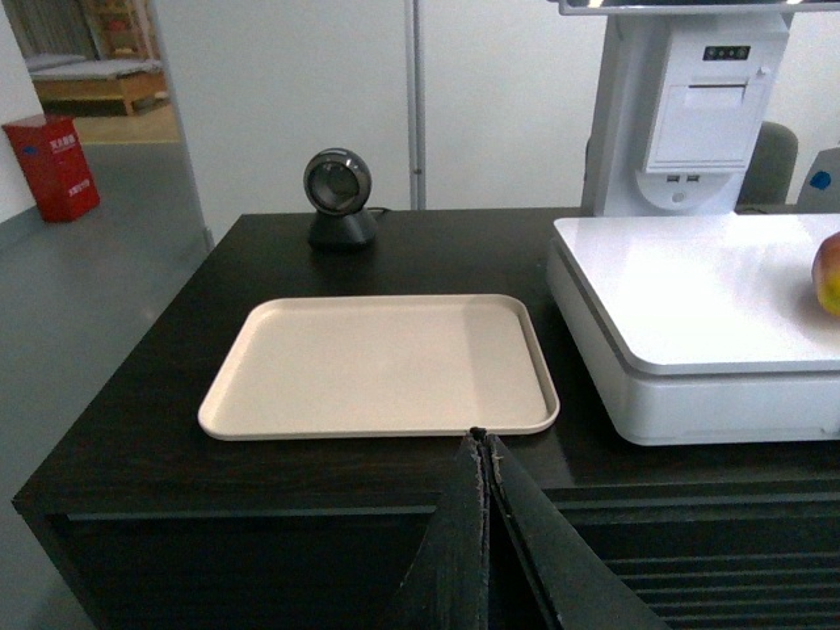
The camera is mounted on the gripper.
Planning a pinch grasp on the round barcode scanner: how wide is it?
~3.1 inches.
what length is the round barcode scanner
~5.3 inches.
